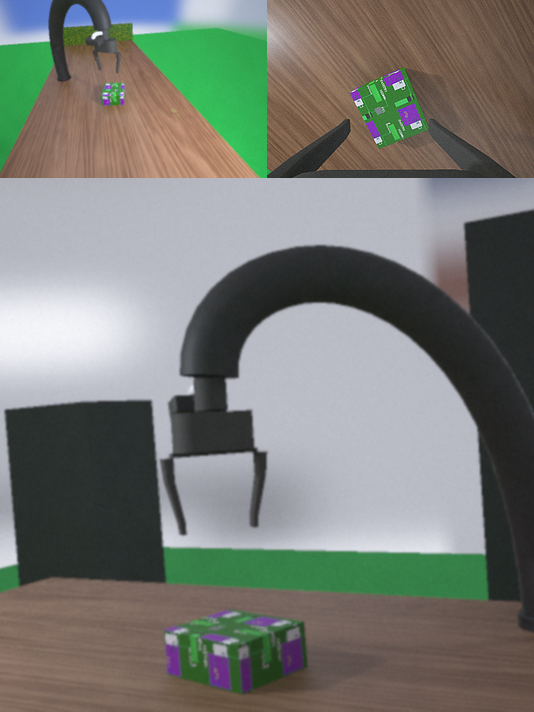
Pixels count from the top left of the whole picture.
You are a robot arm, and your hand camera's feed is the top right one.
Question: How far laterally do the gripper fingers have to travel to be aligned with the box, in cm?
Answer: 0.2cm to the right, approximately.

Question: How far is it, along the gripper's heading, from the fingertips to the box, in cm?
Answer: Still 11.7cm.

